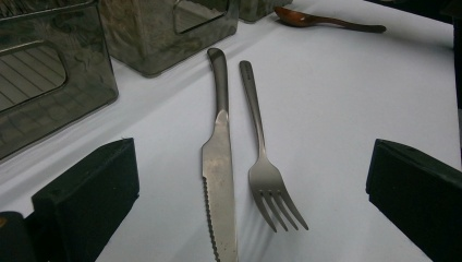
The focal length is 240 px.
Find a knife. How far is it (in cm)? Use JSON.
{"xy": [217, 166], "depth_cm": 16.3}
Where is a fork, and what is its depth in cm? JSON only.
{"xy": [268, 189], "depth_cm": 15.4}
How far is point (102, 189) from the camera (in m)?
0.064
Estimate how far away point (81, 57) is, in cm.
15.4
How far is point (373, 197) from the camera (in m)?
0.084
